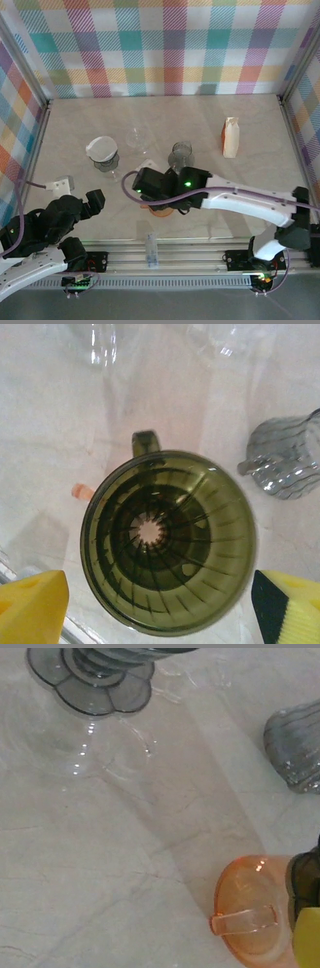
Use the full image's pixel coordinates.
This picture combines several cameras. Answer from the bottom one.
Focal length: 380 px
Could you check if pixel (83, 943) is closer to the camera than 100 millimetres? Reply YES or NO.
NO
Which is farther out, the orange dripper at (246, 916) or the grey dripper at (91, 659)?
the orange dripper
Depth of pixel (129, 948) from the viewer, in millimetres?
~309 millimetres
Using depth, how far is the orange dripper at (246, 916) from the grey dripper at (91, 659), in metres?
~0.208 metres
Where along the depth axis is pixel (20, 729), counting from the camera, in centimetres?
~32.3 centimetres
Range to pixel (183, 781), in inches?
~15.5 inches
